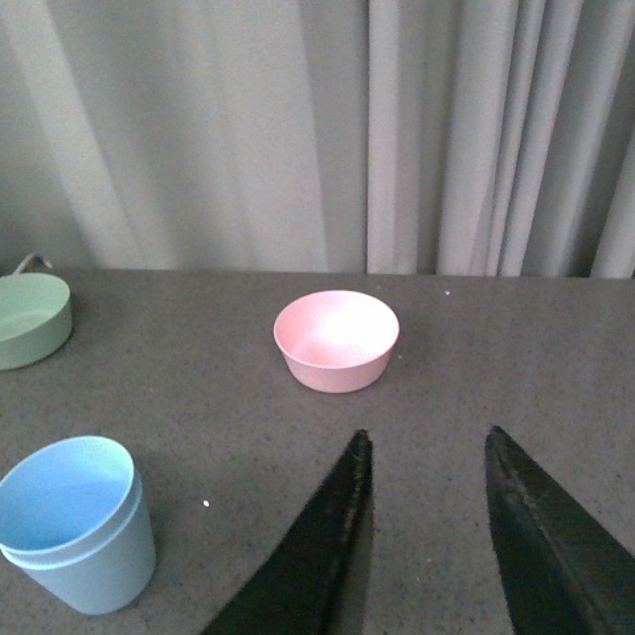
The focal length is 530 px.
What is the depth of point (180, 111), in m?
0.564
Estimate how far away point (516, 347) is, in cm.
56.3
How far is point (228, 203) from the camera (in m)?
0.631
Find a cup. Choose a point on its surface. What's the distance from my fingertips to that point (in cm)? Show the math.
Where the fingertips would meet: at (425, 442), depth ~ 10.0 cm
Cup: at (68, 512), depth ~ 33.1 cm
Ahead = object depth - fingertip depth = 33.1 - 10.0 = 23.1 cm
Right of the fingertips ~ -20.8 cm
Down from the fingertips ~ 9.7 cm
Straight-line distance = sqrt(ahead**2 + right**2 + down**2) = sqrt(23.1**2 + (-20.8)**2 + 9.7**2) = 32.6 cm
